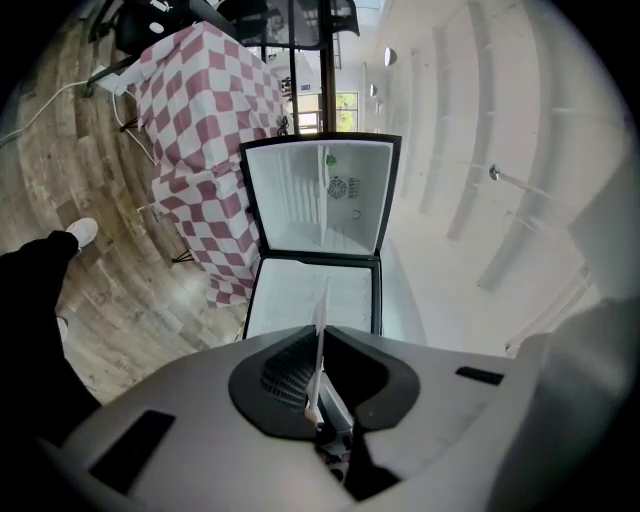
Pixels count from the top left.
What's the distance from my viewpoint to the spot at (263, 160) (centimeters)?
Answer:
45.2 cm
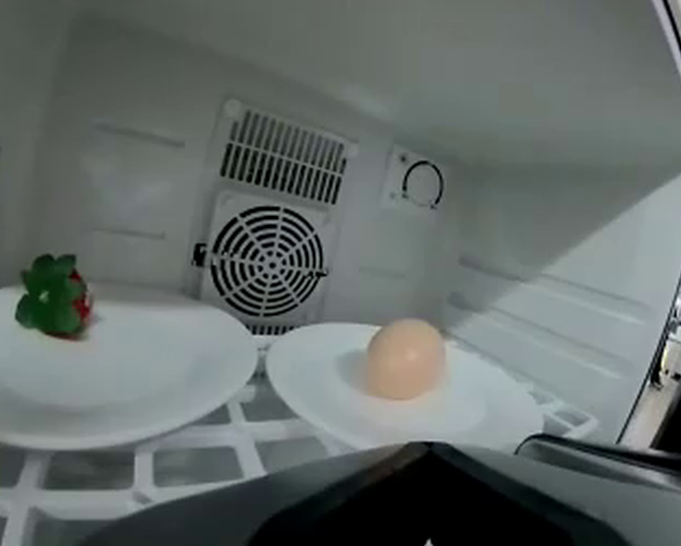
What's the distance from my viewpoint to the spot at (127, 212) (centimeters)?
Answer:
19.7 cm
